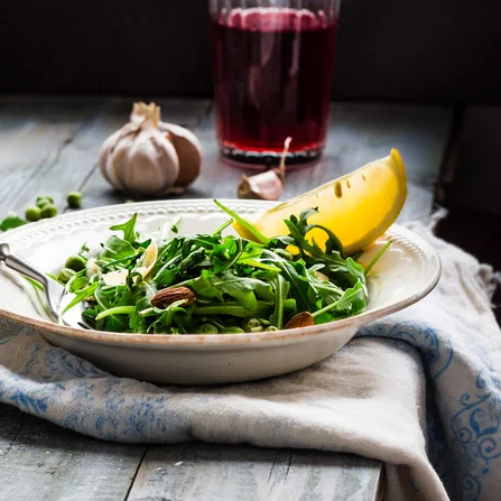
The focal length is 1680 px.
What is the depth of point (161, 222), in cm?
82.7
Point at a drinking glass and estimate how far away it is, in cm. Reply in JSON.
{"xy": [274, 43], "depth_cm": 101.3}
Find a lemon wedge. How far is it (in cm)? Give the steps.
Pixel: (346, 204)
Edge pixels: (239, 233), (407, 186)
Size in the image = √((407 - 239)² + (233 - 186)²) = 174 px
True size ≈ 8.0 cm
Distance from the camera = focal length · true size / size in the image = 1680 · 8.0 / 174 = 77.2 cm
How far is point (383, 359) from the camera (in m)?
0.736
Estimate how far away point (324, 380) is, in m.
0.711
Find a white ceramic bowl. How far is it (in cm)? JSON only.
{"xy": [188, 351], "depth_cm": 67.6}
